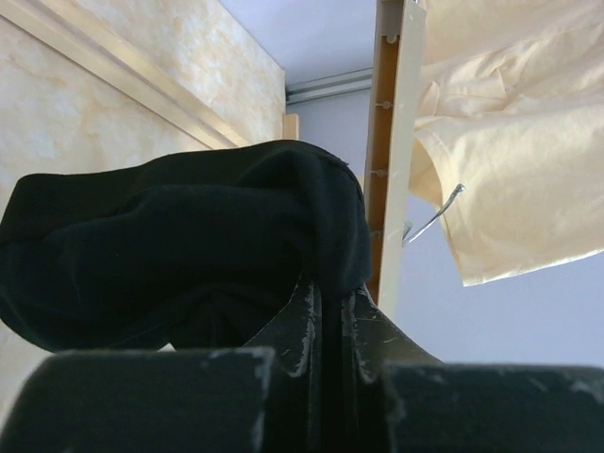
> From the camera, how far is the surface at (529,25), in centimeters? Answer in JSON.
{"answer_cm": 38.4}
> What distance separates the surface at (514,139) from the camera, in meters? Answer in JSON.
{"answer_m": 0.320}
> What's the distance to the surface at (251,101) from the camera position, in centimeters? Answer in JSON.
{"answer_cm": 59.0}
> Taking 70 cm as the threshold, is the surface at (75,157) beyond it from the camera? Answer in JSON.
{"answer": false}
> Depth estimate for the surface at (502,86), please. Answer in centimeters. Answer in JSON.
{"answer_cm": 37.1}
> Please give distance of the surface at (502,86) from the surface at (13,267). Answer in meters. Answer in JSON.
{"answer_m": 0.394}
